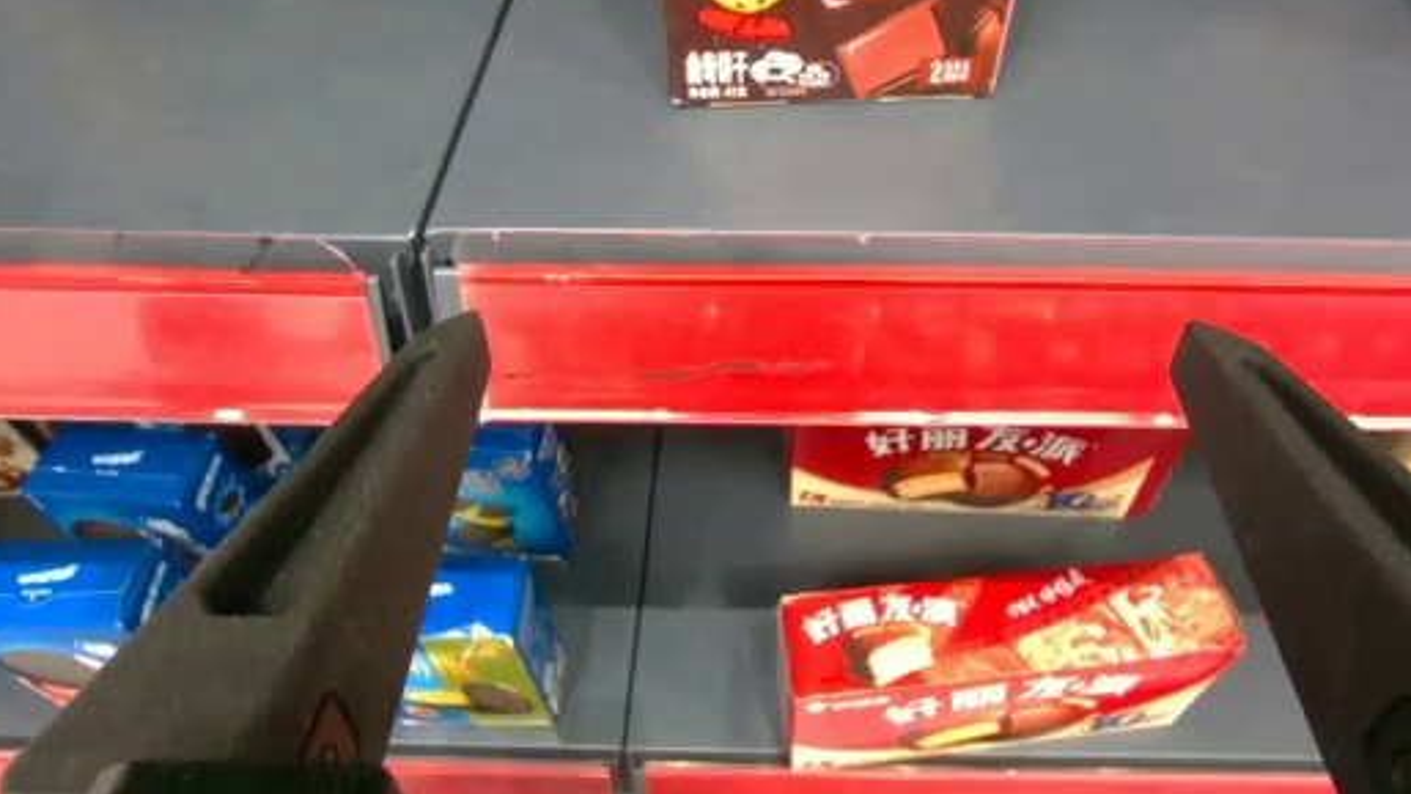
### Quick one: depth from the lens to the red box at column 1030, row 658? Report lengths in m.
0.438 m.

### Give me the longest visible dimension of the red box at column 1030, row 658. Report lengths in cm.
22.6 cm.

